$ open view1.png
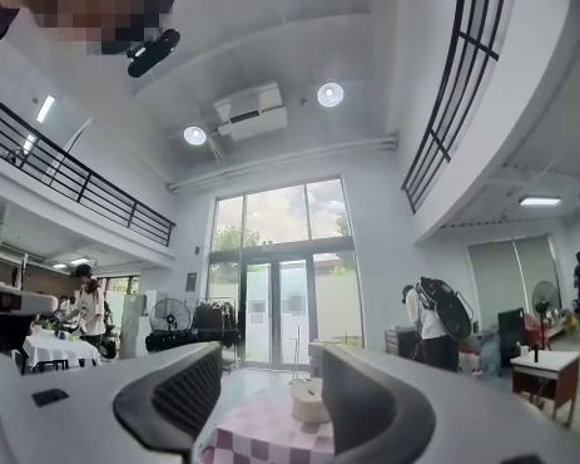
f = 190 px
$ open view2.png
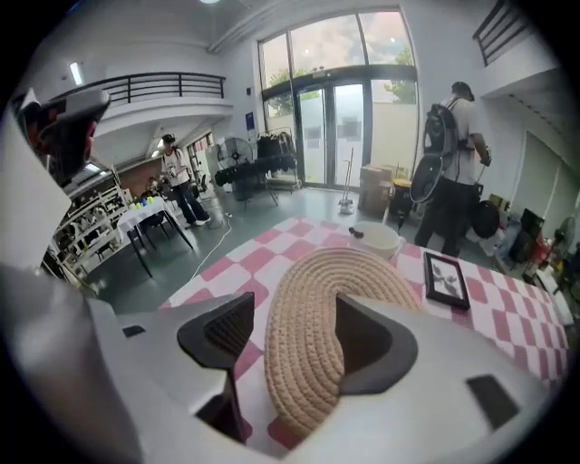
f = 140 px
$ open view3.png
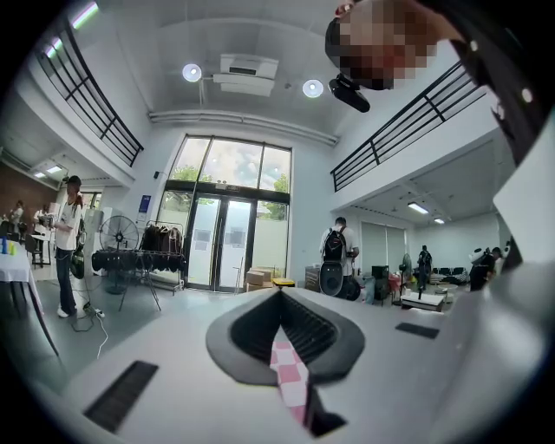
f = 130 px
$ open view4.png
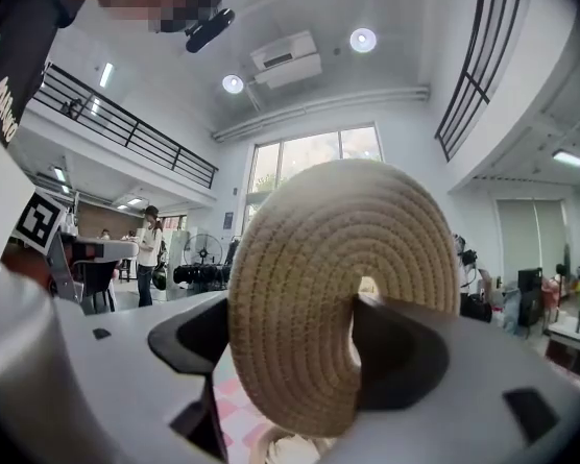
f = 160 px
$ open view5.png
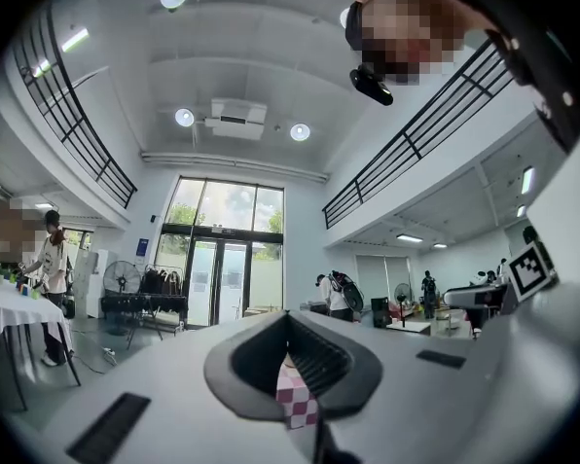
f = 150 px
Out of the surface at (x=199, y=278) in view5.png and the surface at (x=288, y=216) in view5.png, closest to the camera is the surface at (x=199, y=278) in view5.png.
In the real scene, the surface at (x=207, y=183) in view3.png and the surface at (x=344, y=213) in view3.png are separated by 4.02 m, point to point.
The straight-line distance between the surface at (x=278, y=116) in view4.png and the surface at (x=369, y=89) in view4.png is 2.54 m.
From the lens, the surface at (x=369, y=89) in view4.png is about 2.81 m away.
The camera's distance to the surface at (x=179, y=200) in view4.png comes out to 4.35 m.
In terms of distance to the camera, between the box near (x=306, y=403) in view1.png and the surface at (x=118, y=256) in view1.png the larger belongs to the surface at (x=118, y=256) in view1.png.
